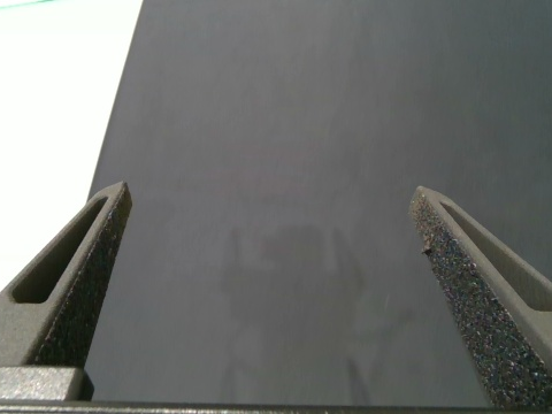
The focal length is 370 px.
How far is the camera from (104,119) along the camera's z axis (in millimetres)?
497

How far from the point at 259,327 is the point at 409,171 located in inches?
8.93

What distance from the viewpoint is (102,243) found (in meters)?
0.096

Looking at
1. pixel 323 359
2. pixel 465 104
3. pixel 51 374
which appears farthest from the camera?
pixel 465 104

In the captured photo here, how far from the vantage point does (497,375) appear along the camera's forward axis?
87mm

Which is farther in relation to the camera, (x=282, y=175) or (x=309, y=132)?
(x=309, y=132)

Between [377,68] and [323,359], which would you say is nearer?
[323,359]

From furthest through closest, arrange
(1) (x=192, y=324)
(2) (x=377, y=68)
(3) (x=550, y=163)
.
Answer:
(2) (x=377, y=68), (3) (x=550, y=163), (1) (x=192, y=324)

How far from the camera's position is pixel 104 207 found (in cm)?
10.2

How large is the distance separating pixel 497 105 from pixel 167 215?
0.395 m

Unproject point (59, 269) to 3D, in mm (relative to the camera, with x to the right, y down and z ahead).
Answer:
(-52, 15, 84)

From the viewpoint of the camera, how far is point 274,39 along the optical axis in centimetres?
54.9

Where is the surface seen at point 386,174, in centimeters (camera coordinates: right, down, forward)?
(11.8, -3.5, 41.3)

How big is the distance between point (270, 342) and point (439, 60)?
406 millimetres

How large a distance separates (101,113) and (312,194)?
32.1 centimetres

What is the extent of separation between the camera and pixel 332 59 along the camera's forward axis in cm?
51.5

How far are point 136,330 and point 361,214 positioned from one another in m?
0.252

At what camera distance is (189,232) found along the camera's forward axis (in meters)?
0.397

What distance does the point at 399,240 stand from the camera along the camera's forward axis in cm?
37.4

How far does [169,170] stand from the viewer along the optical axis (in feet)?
1.454

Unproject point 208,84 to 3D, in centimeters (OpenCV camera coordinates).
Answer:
(-9.5, -17.1, 51.4)

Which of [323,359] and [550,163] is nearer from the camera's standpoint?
[323,359]

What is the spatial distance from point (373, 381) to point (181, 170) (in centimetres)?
29.8
